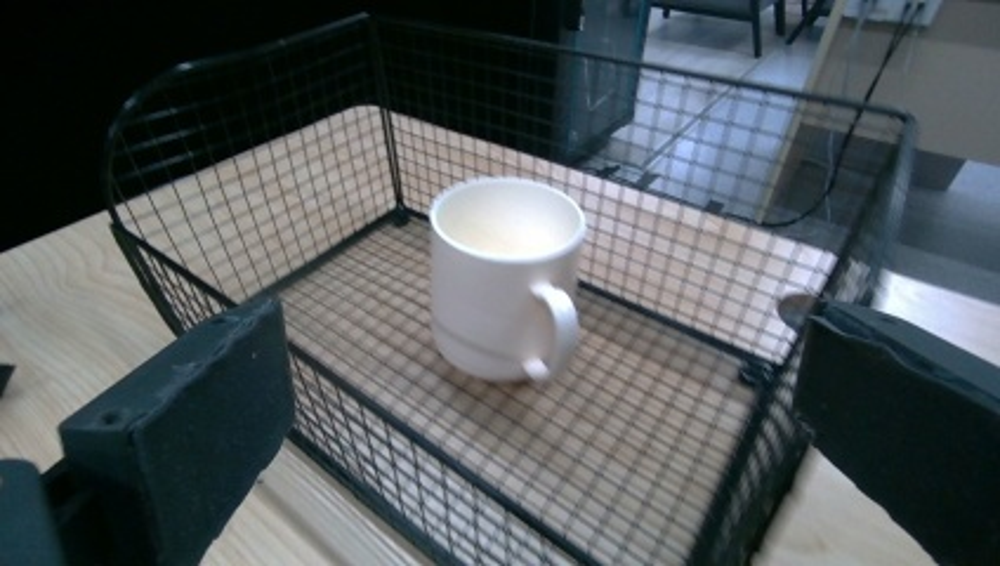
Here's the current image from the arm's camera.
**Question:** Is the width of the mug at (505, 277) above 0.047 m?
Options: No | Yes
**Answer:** Yes

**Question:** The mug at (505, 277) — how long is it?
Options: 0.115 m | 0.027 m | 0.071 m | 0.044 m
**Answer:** 0.115 m

